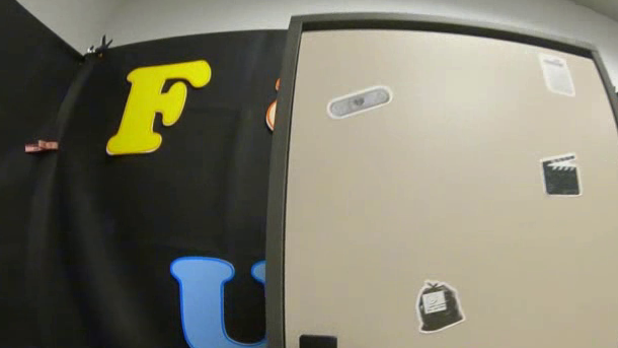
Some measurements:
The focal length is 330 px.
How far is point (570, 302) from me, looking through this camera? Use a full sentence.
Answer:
Point (570, 302) appears at a camera distance of 0.209 meters.
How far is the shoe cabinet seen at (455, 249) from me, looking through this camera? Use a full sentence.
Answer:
The shoe cabinet seen at (455, 249) appears at a camera distance of 0.248 meters.
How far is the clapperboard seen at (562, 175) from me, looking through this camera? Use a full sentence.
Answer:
The clapperboard seen at (562, 175) appears at a camera distance of 0.245 meters.
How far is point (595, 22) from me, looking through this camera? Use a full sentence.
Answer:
Point (595, 22) appears at a camera distance of 0.993 meters.
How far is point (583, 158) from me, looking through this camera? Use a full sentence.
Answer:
Point (583, 158) appears at a camera distance of 0.244 meters.
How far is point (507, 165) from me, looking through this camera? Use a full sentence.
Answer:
Point (507, 165) appears at a camera distance of 0.259 meters.
